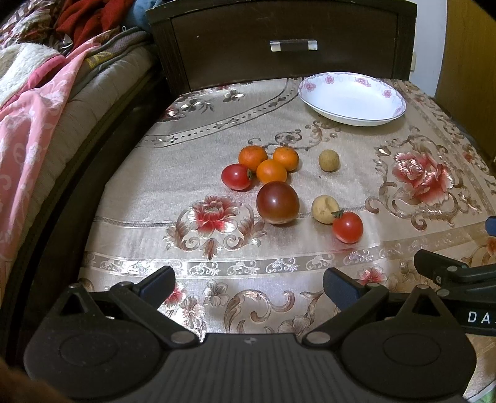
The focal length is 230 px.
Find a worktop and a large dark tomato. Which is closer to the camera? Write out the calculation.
Worktop: pixel (198, 123), depth: about 36.0 cm
Large dark tomato: pixel (277, 202), depth: about 20.2 cm
Compare the depths: 20.2 < 36.0
Closer: large dark tomato
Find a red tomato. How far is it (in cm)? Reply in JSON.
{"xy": [236, 177], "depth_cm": 24.3}
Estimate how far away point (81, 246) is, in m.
0.214
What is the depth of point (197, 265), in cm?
21.0
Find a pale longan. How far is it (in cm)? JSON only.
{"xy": [328, 160], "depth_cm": 24.7}
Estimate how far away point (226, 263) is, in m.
0.209
